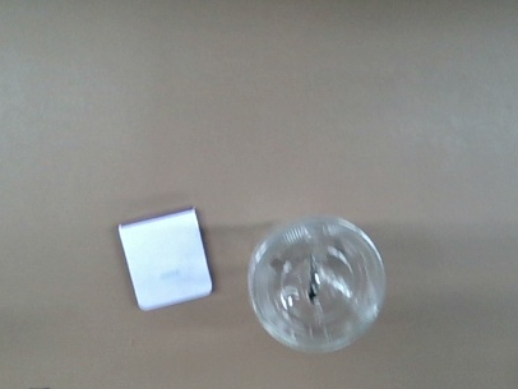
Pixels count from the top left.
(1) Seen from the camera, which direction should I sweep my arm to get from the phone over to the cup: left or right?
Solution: right
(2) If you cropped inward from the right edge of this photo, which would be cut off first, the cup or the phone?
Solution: the cup
